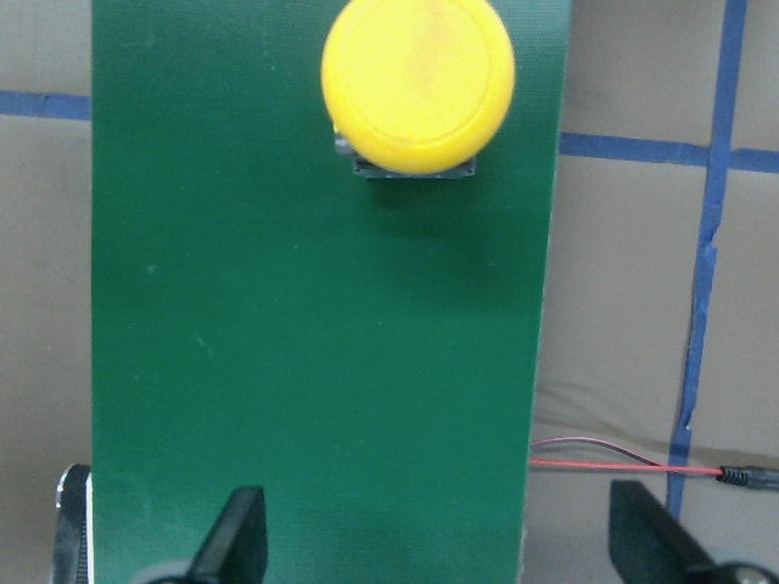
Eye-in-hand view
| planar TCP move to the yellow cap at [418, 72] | Left 0 inches and up 4 inches. |
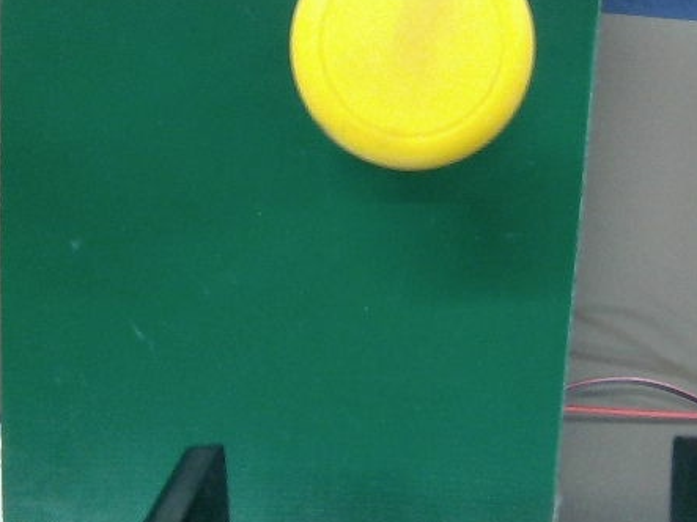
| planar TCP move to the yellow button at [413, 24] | Left 0 inches and up 4 inches. |
